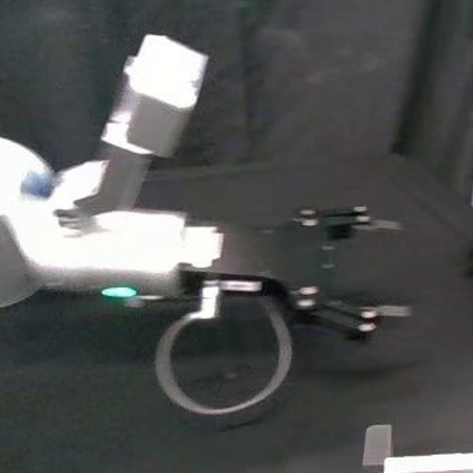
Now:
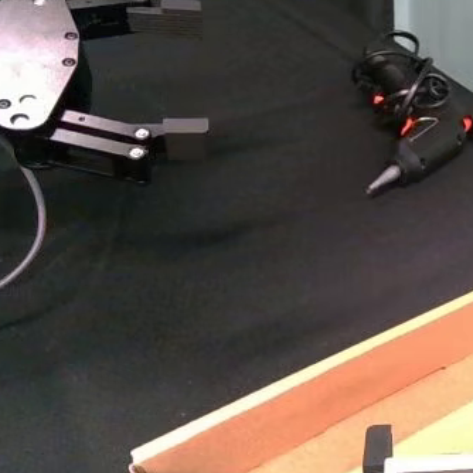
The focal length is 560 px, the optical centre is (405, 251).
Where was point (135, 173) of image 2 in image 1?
[356, 338]
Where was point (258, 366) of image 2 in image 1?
out of view
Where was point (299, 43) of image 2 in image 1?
[418, 216]
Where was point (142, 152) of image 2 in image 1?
[369, 328]
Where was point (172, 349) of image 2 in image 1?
[353, 453]
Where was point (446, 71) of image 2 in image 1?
out of view
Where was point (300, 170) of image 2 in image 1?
[428, 326]
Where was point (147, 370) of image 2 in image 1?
[339, 466]
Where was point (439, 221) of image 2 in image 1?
out of view
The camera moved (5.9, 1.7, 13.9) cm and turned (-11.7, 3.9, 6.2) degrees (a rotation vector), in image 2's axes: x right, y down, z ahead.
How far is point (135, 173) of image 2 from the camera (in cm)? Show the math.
In image 1: (356, 338)
Lens distortion: small
Corrected for the turn = (356, 338) rotated by (11.7, -3.9, -6.2) degrees = (322, 230)
Disparity in x = 322 - 135 = 187 px
Pixels from centre = 322 - 405 = -83 px
Depth = (focal length * move right - pixels from centre * move ahead) / disparity = (560 * 5.9 - (-83) * 13.9) / 187 = (3304 - (-1153.7)) / 187 = 4457.7 / 187 = 23.8 cm
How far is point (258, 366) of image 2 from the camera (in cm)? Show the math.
In image 1: out of view, so can't triangulate
Depth ≈ 26.0 cm
